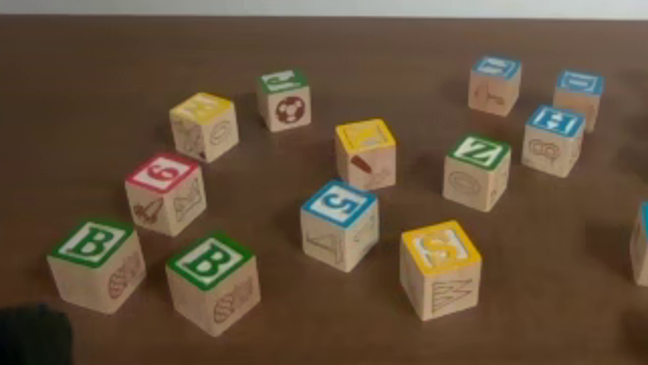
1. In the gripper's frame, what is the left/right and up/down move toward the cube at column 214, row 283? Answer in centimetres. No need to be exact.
The sideways and vertical offset from the gripper's axis to the cube at column 214, row 283 is 8 cm to the left and 13 cm down.
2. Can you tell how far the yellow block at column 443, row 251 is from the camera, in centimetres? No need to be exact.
The depth is 31 cm.
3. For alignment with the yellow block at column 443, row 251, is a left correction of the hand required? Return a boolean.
false
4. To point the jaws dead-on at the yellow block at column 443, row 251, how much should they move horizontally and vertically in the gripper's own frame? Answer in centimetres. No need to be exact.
Go 2 cm to the right and 13 cm down.
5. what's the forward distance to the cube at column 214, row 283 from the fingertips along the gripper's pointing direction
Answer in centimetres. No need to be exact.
Something like 15 cm.
